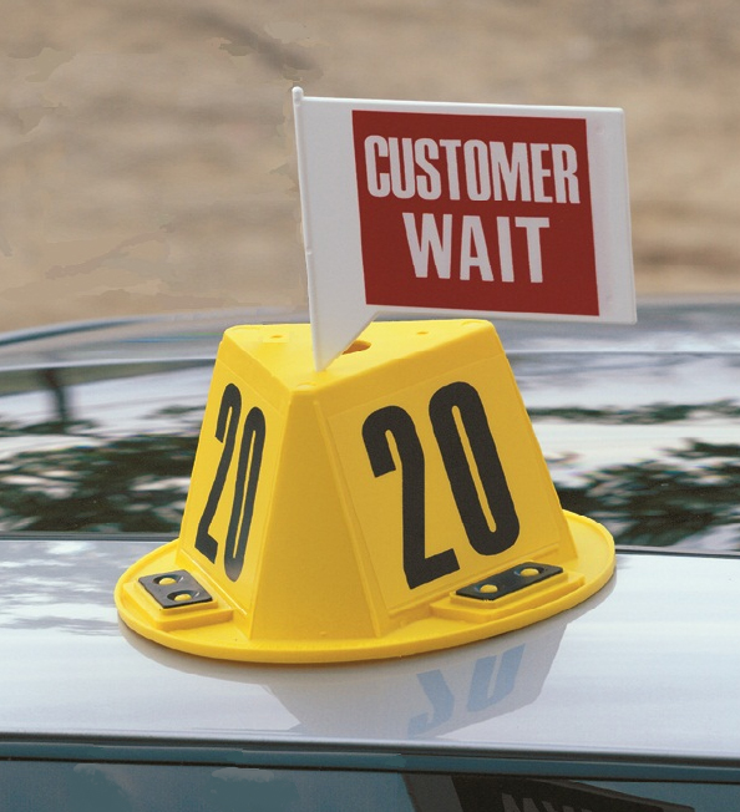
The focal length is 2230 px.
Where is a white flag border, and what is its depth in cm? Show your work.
Location: (345, 217)
Opposite edges: (303, 219), (627, 207)
Size in the image = sqrt((627 - 303)**2 + (219 - 207)**2) = 324 px
Real size ~ 14.5 cm
Distance from the camera = focal length * real size / size in the image = 2230 * 14.5 / 324 = 99.8 cm
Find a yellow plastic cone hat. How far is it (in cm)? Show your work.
Location: (363, 503)
Opposite edges: (123, 574), (546, 470)
Size in the image = sqrt((546 - 123)**2 + (574 - 470)**2) = 436 px
Real size ~ 19.5 cm
Distance from the camera = focal length * real size / size in the image = 2230 * 19.5 / 436 = 99.7 cm
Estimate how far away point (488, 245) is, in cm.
98.8
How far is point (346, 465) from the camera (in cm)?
98.2
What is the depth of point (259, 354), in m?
1.04
